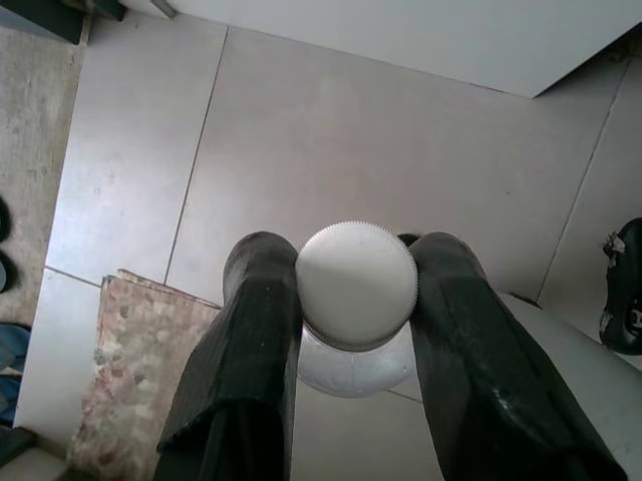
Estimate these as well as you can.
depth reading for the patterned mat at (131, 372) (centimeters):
74.8
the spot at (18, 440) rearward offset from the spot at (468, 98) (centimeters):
16.6
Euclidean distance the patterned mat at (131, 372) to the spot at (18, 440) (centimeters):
28.0
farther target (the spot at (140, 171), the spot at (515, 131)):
spot at (140, 171)
